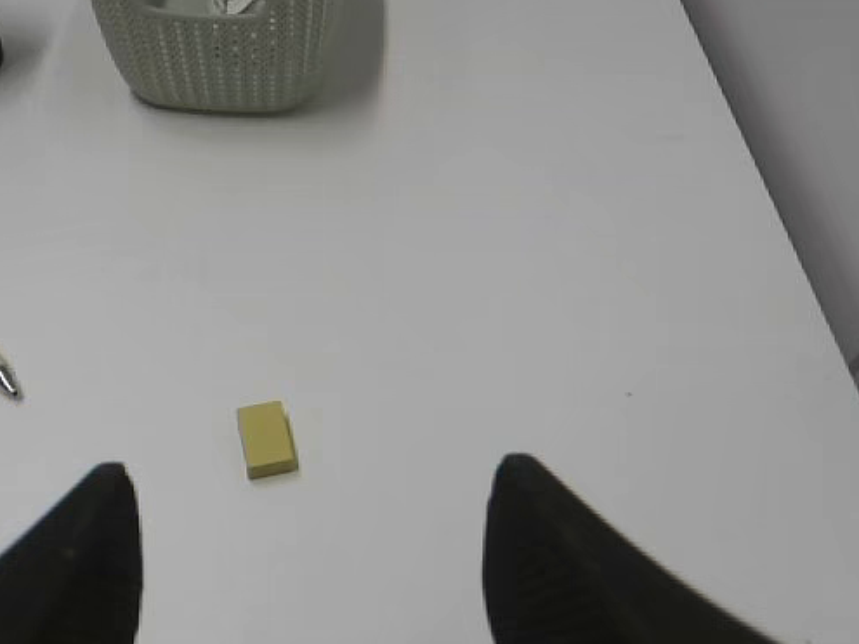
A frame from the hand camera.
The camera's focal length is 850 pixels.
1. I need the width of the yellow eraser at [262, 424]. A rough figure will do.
2 centimeters
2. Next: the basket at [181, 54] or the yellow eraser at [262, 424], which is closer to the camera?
The yellow eraser
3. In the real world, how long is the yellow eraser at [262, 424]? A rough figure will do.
3 centimeters
